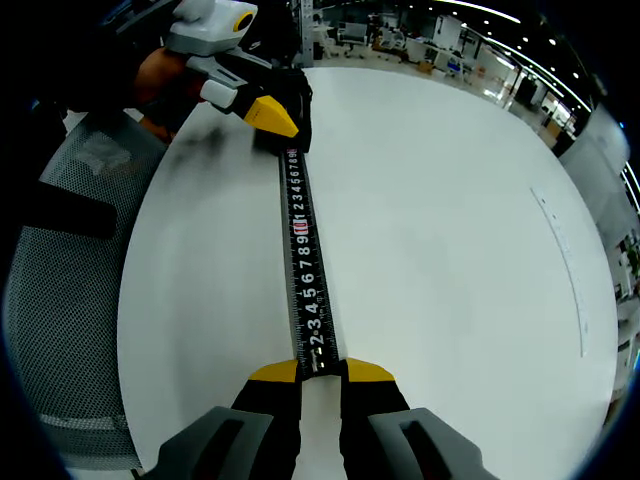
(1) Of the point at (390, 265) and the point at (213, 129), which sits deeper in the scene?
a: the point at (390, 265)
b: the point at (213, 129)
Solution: b
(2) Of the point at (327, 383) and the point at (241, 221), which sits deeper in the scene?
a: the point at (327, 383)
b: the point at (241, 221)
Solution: b
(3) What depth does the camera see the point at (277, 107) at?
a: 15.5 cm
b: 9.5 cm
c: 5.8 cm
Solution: a
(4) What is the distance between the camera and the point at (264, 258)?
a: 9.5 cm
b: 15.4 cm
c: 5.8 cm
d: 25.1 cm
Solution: b
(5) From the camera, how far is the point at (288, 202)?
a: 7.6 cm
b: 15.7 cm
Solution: b
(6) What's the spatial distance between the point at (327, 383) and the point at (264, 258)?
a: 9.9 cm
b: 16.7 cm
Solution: a
